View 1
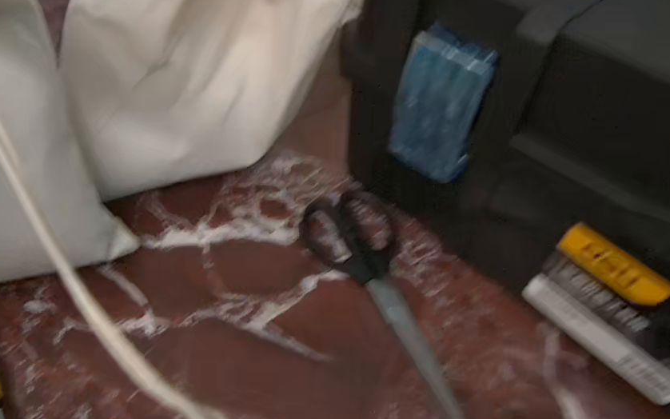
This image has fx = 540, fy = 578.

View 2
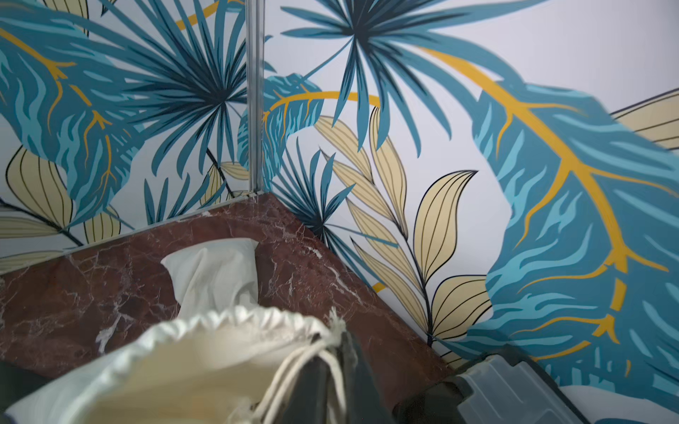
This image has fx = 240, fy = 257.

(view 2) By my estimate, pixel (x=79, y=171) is 0.50 metres from the camera.
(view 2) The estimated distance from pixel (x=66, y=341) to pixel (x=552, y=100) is 0.78 metres.
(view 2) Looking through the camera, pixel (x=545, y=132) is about 0.30 metres away.
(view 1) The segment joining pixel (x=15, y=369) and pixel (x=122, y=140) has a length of 0.15 metres.
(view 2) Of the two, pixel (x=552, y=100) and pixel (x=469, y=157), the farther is pixel (x=469, y=157).
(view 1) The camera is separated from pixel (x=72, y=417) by 0.28 metres.
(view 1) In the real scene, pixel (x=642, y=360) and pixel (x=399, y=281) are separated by 0.14 metres, point to point.
